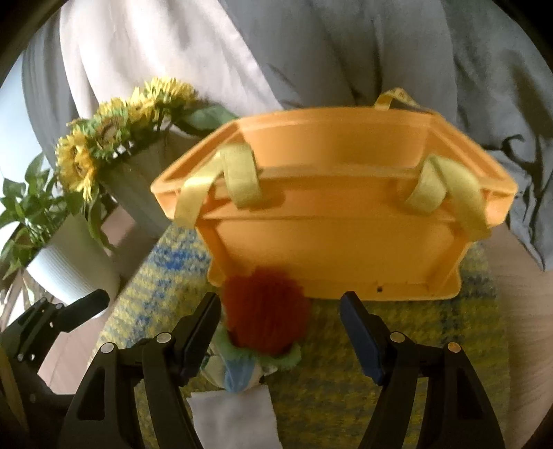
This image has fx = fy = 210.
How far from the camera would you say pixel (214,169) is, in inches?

5.0 in

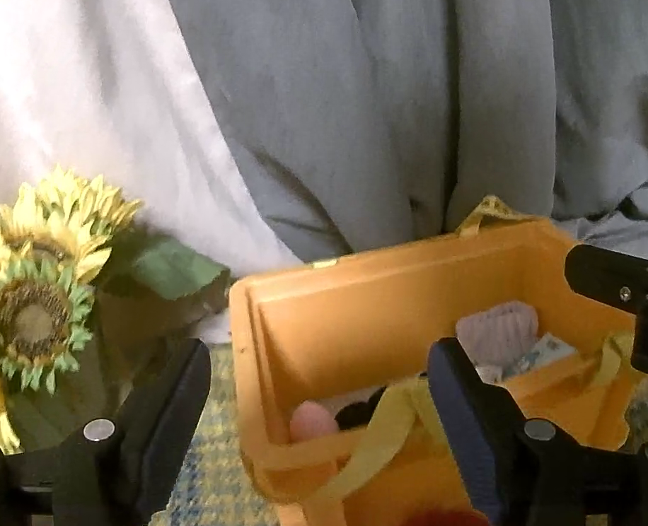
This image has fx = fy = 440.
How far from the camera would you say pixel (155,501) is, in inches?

2.6 in

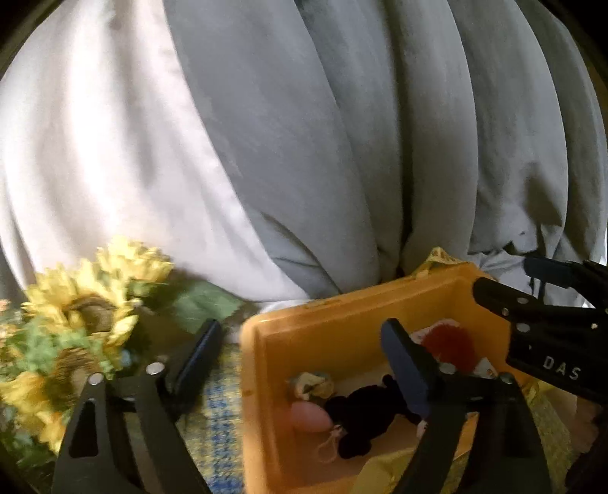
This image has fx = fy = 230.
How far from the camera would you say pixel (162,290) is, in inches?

9.4 in

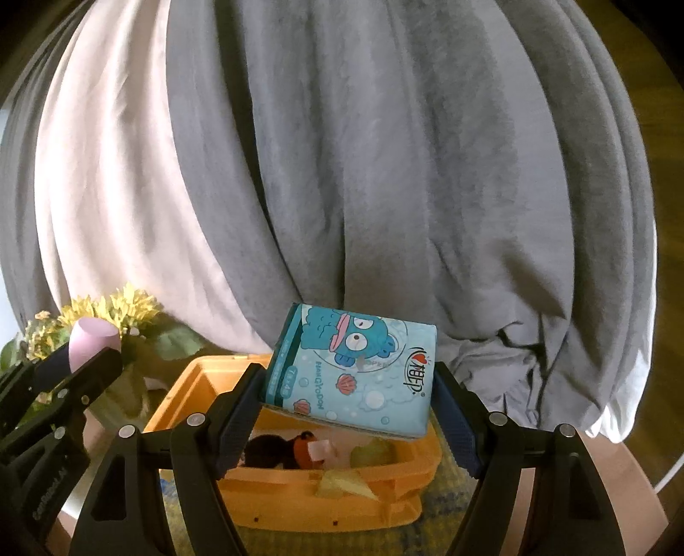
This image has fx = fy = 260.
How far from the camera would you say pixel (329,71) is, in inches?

9.2 in

